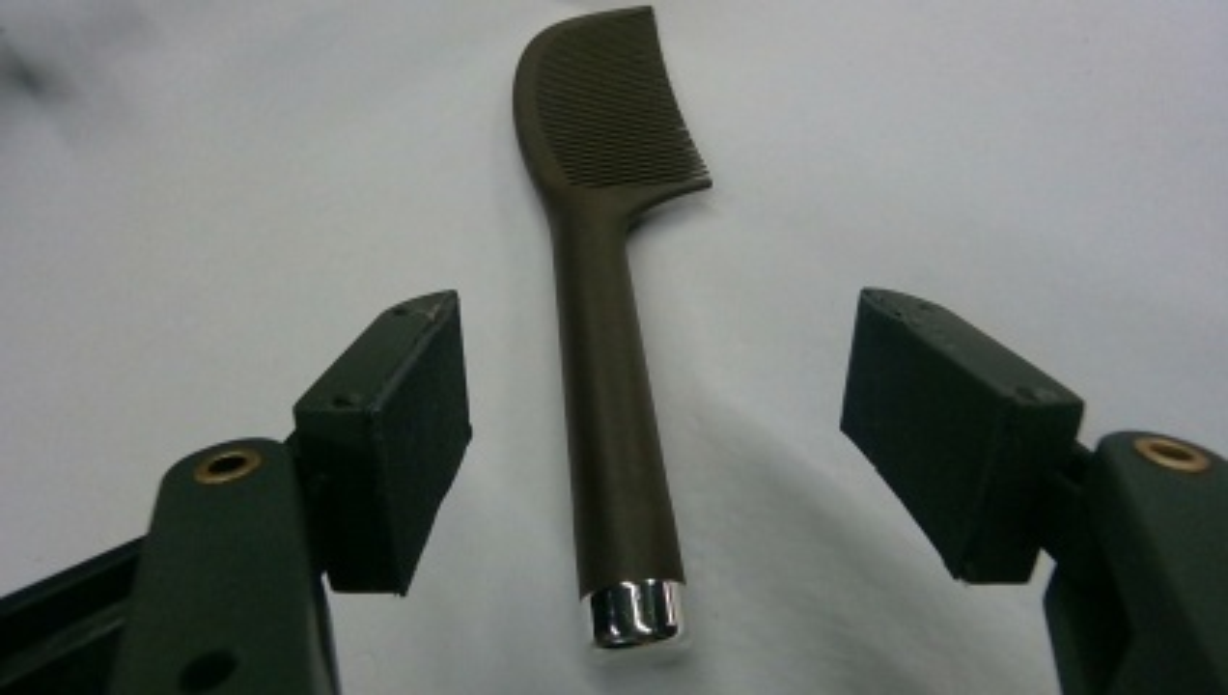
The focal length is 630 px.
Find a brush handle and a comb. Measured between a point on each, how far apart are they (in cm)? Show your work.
Brush handle: at (621, 490), depth ≈ 11.8 cm
Comb: at (606, 149), depth ≈ 18.5 cm
Difference in the image plane ≈ 8.5 cm
Depth difference = 18.5 - 11.8 = 6.7 cm
Total distance = sqrt(difference in the image plane^2 + depth difference^2) = sqrt(8.5^2 + 6.7^2) = 10.8 cm
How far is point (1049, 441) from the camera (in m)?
0.070
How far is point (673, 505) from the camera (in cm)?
13.2
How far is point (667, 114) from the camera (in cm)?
19.6
